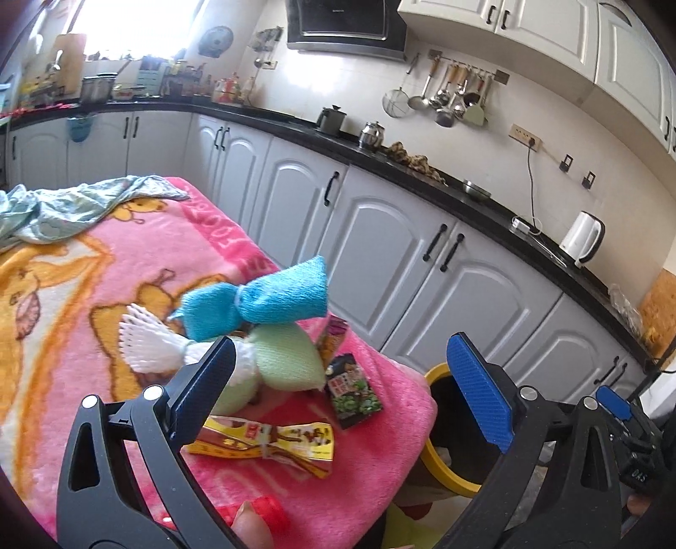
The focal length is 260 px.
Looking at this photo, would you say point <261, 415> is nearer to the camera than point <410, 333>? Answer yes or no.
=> Yes
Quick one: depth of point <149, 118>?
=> Approx. 1039 mm
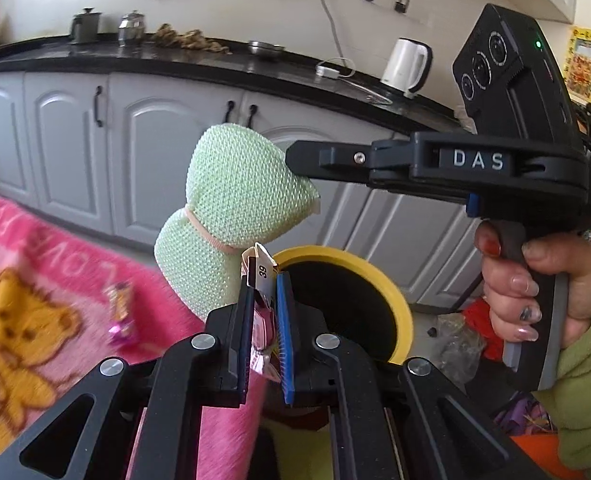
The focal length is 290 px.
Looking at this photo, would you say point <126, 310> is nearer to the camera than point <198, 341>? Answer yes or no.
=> No
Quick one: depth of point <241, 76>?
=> Approx. 606 mm
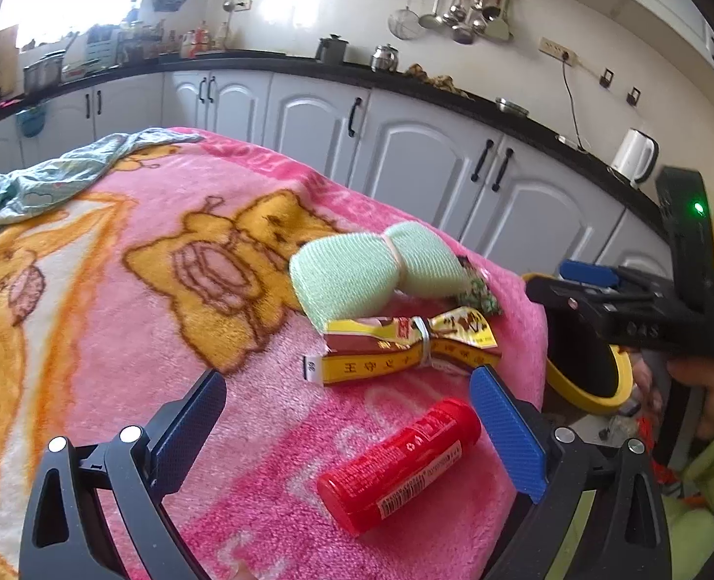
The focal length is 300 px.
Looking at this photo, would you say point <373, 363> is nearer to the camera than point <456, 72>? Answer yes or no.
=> Yes
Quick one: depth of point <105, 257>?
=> Approx. 197 mm
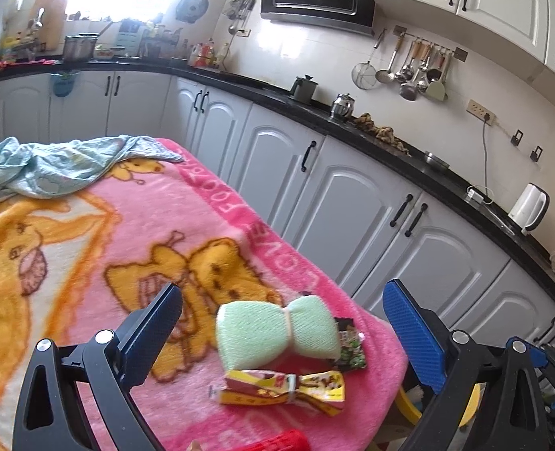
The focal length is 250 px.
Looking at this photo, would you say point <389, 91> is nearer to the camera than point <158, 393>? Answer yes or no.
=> No
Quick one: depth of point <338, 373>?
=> Approx. 223 mm
